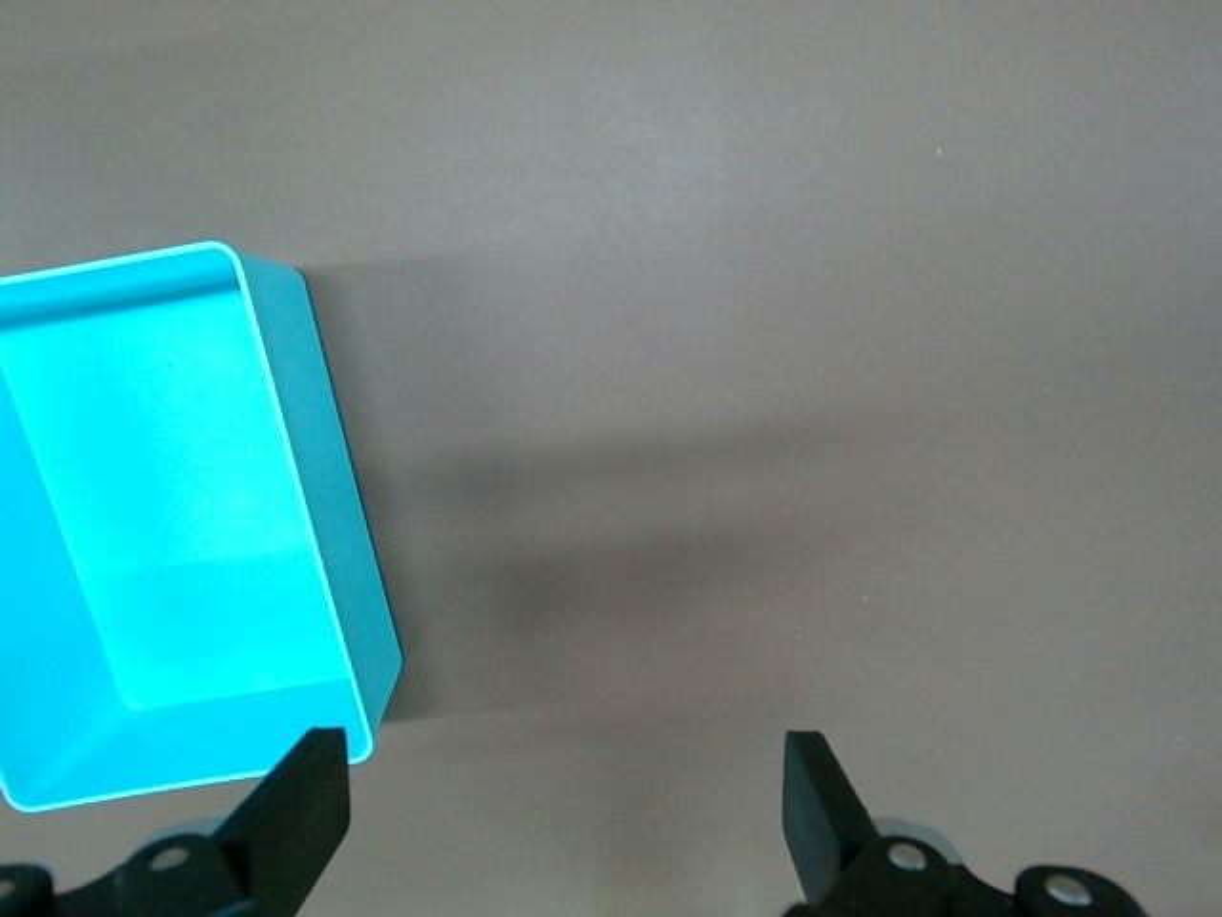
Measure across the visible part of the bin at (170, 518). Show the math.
Real size ≈ 32.4 cm
Edges: (130, 257), (210, 782)
Size in pixels = √((210 − 130)² + (782 − 257)²) = 531 px
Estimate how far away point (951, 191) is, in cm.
47.8
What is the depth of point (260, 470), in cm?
52.0
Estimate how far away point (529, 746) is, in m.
0.575
